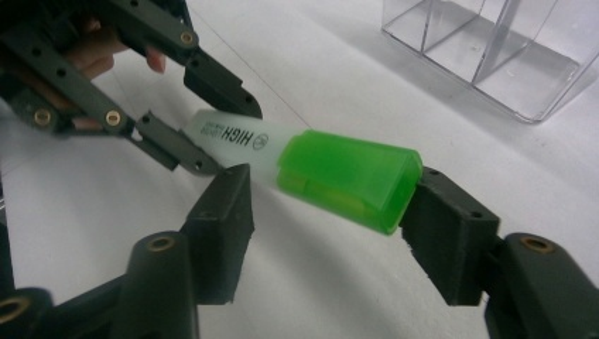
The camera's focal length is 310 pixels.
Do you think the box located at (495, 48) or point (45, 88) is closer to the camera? Point (45, 88).
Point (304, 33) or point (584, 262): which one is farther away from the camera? Point (304, 33).
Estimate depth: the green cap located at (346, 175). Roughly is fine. Approximately 9 cm.
